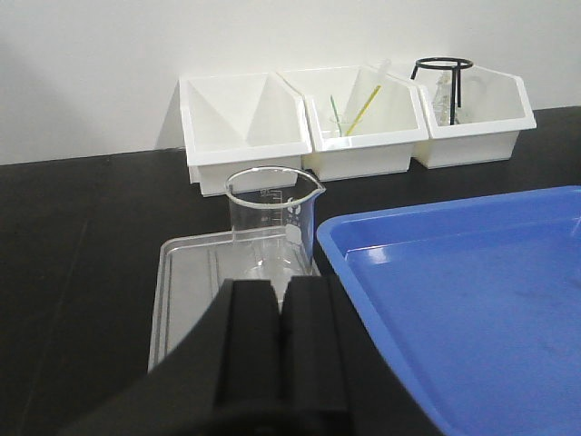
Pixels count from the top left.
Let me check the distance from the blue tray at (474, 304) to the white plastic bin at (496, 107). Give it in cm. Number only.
40
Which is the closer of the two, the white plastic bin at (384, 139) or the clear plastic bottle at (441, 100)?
white plastic bin
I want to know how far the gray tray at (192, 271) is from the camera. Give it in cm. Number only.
42
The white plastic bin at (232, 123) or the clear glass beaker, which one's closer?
clear glass beaker
